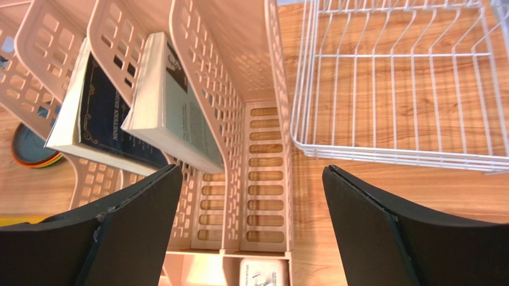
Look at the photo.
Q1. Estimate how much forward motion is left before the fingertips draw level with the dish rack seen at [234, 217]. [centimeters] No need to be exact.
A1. Approximately 7 cm

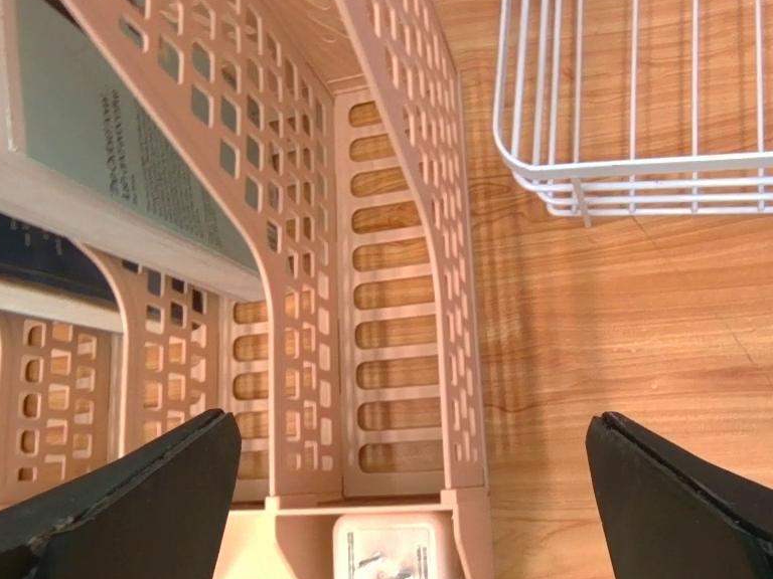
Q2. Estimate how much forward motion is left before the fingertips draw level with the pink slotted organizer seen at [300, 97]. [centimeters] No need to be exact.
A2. Approximately 26 cm

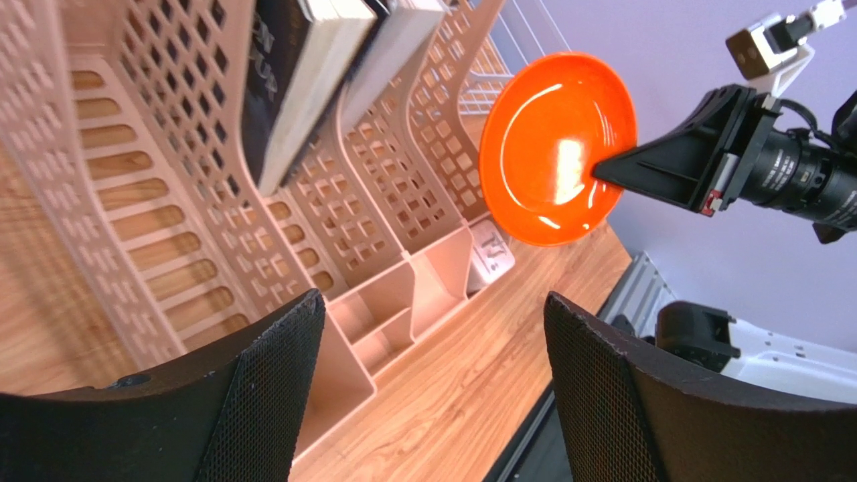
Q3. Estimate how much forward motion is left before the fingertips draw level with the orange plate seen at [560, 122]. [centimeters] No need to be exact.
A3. Approximately 22 cm

